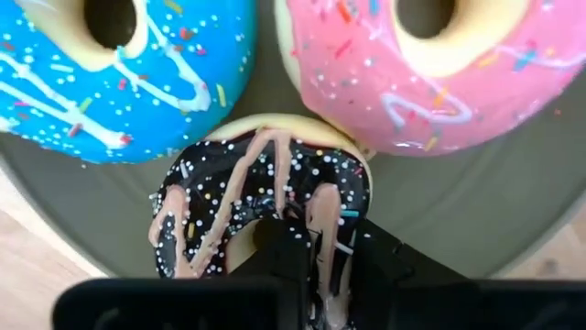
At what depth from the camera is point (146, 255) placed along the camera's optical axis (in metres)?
0.128

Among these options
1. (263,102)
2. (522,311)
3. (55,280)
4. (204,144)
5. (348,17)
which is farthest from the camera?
(55,280)

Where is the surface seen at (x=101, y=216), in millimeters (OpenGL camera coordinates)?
(-80, -21, -122)

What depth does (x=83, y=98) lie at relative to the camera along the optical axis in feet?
0.255

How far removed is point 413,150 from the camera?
0.087 m

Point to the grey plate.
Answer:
(439, 192)

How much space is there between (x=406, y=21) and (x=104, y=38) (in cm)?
10.1

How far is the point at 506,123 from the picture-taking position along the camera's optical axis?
8.2 centimetres

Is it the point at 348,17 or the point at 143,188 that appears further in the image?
the point at 143,188

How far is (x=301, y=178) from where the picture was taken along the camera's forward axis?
0.086 m

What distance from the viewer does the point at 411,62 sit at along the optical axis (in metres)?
0.074

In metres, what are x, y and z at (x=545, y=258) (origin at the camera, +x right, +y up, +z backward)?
(0.110, -0.040, -0.128)

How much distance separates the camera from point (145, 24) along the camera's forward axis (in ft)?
0.234

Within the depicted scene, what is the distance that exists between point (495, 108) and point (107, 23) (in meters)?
0.123

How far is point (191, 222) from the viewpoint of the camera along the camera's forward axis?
0.300ft

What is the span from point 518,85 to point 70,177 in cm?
15.8

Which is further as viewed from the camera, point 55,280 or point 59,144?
point 55,280

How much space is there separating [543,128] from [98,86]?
0.480ft
